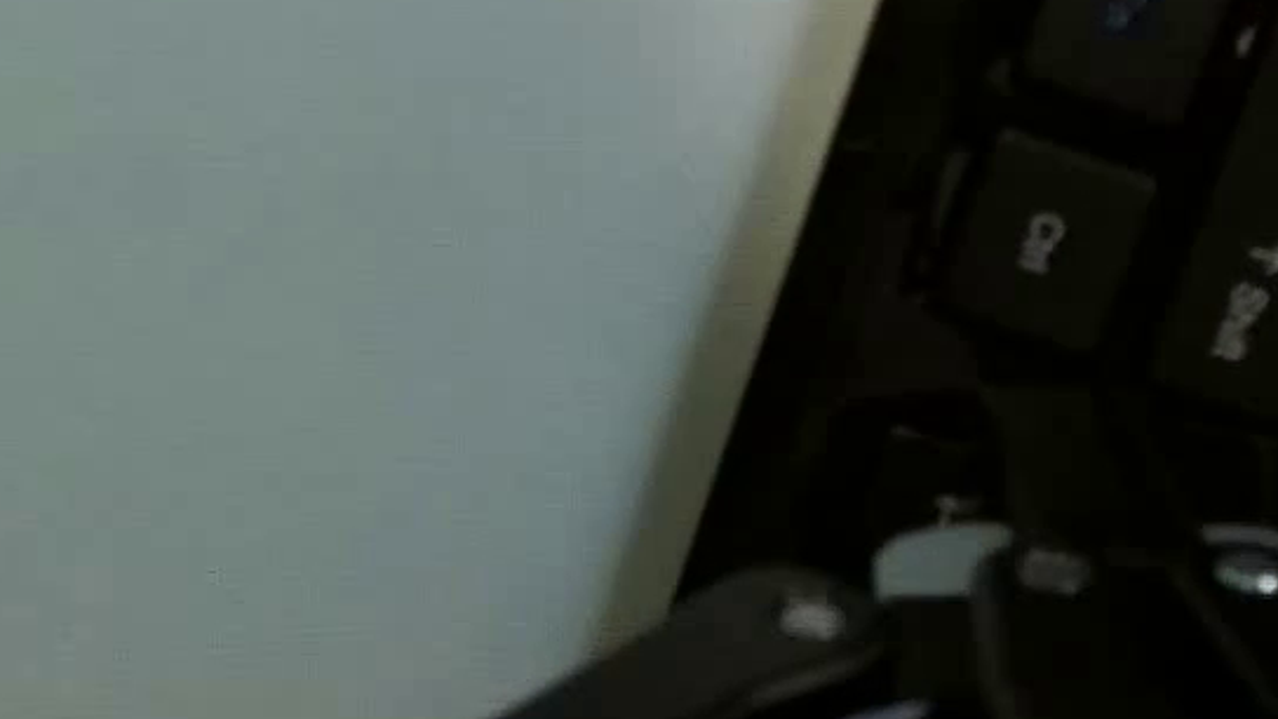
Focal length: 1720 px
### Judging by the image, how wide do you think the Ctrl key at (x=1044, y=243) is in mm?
18 millimetres

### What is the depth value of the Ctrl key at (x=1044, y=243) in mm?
169 millimetres

